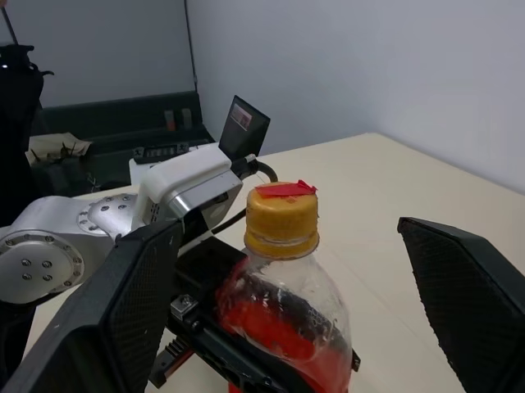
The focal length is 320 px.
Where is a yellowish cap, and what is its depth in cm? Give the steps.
Location: (281, 223)
Edge pixels: (246, 222), (316, 227)
Apparent size = sqrt((316 - 246)^2 + (227 - 222)^2) = 70 px
Physical size ≈ 2.6 cm
Depth = focal length * physical size / apparent size = 320 * 2.6 / 70 = 11.9 cm
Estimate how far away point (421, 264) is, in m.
0.092
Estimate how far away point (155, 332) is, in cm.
7.8
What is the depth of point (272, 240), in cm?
11.8
